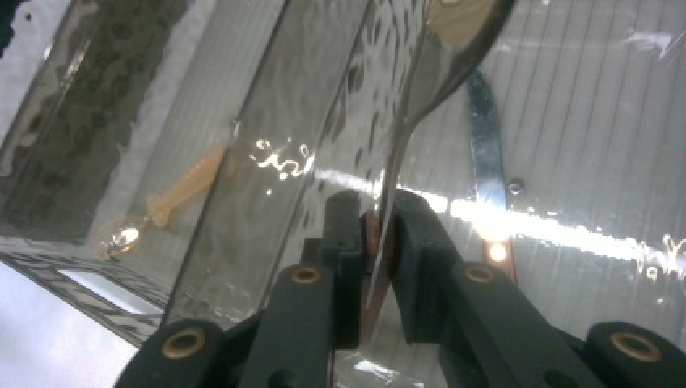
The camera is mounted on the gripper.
Between point (573, 37) and point (177, 70), the one that lies farther from the camera is point (177, 70).
Between point (471, 217) and point (156, 134), the one that lies farther from the camera is point (156, 134).
Between point (644, 159) and point (156, 83), the one that lies farther from the camera is point (156, 83).
The direct distance between point (644, 159) and point (156, 83) works out to 0.323m.
In this image, the depth of point (25, 361) is roughly 0.281m.
Measured in 3D, the distance from point (471, 217) to point (25, 361) is 0.357m.
Going straight from point (573, 37) to point (177, 70) covers 0.284m.
